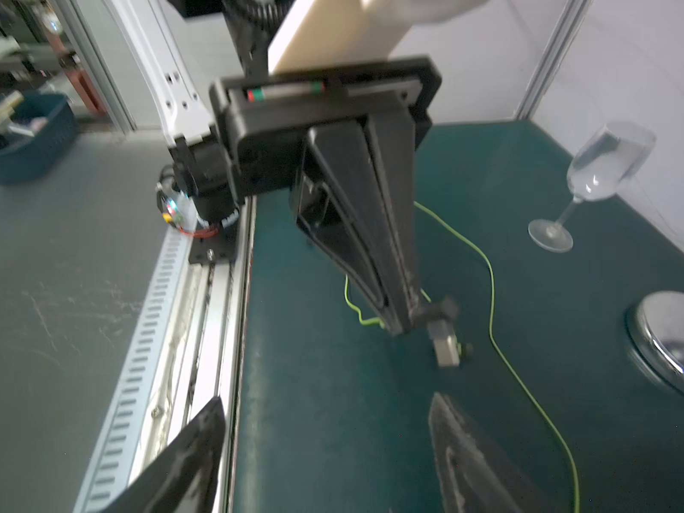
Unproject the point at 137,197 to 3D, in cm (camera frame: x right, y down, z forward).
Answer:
(-38.4, -10.3, 51.2)

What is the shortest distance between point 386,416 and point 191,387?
226mm

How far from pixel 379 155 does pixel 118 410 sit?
374mm

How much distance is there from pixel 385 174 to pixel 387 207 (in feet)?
0.041

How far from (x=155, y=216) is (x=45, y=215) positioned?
0.633ft

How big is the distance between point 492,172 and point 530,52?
0.996 ft

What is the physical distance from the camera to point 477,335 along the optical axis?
39.9 centimetres

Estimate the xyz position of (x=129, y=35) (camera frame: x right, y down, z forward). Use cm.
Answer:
(-24.2, -23.4, 30.6)

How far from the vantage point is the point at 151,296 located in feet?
1.280

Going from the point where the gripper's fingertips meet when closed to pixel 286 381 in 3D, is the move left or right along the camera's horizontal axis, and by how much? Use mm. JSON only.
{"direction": "left", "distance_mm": 60}

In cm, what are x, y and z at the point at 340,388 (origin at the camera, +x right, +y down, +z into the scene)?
(-0.2, 14.3, 33.9)

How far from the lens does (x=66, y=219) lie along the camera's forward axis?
46.7 cm

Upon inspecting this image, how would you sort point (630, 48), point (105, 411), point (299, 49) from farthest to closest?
point (630, 48)
point (105, 411)
point (299, 49)

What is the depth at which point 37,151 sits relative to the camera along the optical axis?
516 mm

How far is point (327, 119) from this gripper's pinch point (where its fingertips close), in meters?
0.101

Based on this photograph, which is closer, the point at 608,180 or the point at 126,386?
the point at 126,386

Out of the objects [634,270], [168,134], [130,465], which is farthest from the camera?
[634,270]

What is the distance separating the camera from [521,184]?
2.041ft

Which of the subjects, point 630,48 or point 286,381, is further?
point 630,48

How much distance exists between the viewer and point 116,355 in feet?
1.106

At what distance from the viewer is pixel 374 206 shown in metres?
0.115

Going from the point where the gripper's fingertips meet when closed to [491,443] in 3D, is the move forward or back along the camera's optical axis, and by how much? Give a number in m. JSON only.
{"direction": "back", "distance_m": 0.023}

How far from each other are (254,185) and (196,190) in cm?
31.2

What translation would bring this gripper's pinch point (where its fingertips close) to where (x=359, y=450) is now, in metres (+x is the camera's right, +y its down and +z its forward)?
(0.023, 0.138, 0.208)

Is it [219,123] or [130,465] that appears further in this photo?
[130,465]

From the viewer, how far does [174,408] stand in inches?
12.08

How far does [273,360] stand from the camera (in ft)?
1.152
